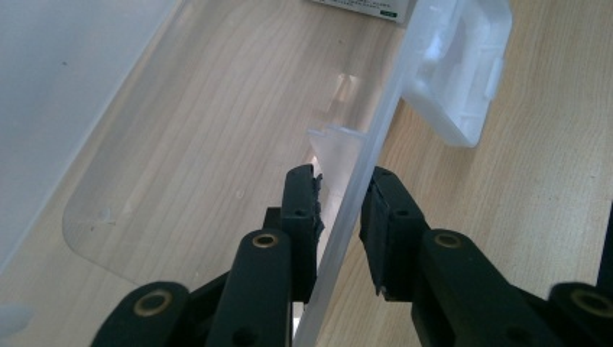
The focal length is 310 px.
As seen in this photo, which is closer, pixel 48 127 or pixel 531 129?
pixel 531 129

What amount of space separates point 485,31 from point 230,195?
6.17 inches

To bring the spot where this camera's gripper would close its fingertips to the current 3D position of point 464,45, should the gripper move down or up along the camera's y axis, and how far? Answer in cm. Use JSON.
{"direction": "up", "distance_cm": 6.1}

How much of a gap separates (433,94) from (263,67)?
0.138 meters

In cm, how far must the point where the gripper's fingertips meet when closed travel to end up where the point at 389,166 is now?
8.0

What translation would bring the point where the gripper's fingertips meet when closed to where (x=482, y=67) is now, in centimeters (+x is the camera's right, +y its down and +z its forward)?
(6.6, -5.4, 2.1)

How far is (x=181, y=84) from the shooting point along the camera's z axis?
21.8 centimetres

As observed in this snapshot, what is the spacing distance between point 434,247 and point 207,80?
194 millimetres

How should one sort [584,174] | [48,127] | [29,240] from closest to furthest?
1. [584,174]
2. [29,240]
3. [48,127]

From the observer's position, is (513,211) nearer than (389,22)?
Yes

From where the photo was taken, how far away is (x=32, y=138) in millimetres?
225

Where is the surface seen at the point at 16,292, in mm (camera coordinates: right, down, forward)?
(-181, 74, 195)

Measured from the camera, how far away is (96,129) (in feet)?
0.719

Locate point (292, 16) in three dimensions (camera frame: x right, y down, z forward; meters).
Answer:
(-0.010, -0.110, 0.219)

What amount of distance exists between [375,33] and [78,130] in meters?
0.216

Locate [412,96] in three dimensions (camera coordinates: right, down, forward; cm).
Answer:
(3.5, -2.6, 10.4)

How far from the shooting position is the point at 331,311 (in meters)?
0.167

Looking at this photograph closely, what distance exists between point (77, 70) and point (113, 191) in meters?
0.106

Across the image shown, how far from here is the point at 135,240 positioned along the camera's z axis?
0.194 meters

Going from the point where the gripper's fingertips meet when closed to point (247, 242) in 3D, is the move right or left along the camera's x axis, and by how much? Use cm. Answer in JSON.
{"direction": "left", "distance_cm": 2.3}

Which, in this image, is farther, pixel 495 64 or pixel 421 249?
pixel 495 64

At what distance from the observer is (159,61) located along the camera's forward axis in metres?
0.226

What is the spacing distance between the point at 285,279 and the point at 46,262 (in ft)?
0.703

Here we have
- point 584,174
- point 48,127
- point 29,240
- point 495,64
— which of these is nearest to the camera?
point 495,64

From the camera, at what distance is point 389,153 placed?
18.4 centimetres

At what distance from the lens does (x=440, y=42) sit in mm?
94

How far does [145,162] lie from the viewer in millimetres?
207
